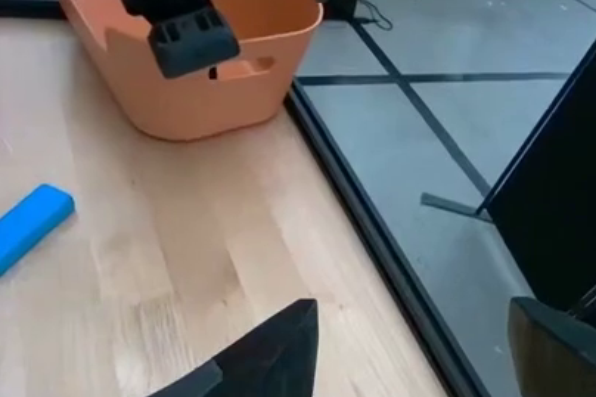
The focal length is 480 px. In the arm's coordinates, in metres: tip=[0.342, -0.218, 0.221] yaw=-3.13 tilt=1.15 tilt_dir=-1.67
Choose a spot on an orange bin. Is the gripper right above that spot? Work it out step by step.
Orange bin: pixel (208, 93)
Going straight down, the gripper lands: below the image
Error right in the image: about -0.111 m
Error up in the image: about 0.295 m
Image right, in the arm's axes = (cos(yaw), sin(yaw)) = (cos(-3.13), sin(-3.13)) = (-1.000, -0.012)
Image up, in the arm's axes = (-sin(yaw), cos(yaw)) = (0.012, -1.000)
Move = error right * image right + error up * image up = -0.111 * (-1.000, -0.012) + 0.295 * (0.012, -1.000) = (0.115, -0.294) m
Target = tip + move = (0.342, -0.218) + (0.115, -0.294) = (0.457, -0.512) m
Length of the move = sqrt(0.115^2 + (-0.294)^2) = 0.316 m
Lined up (within 0.02 m)? 0.316 >= 0.02, so no
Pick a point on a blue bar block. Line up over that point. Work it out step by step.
Blue bar block: pixel (16, 230)
Going straight down, the gripper lands: below the image
Error right in the image: about -0.209 m
Error up in the image: about 0.166 m
Image right, in the arm's axes = (cos(yaw), sin(yaw)) = (cos(-3.13), sin(-3.13)) = (-1.000, -0.012)
Image up, in the arm's axes = (-sin(yaw), cos(yaw)) = (0.012, -1.000)
Move = error right * image right + error up * image up = -0.209 * (-1.000, -0.012) + 0.166 * (0.012, -1.000) = (0.211, -0.163) m
Target = tip + move = (0.342, -0.218) + (0.211, -0.163) = (0.553, -0.381) m
Length of the move = sqrt(0.211^2 + (-0.163)^2) = 0.267 m
Already lined up (within 0.02 m)? 0.267 >= 0.02, so no
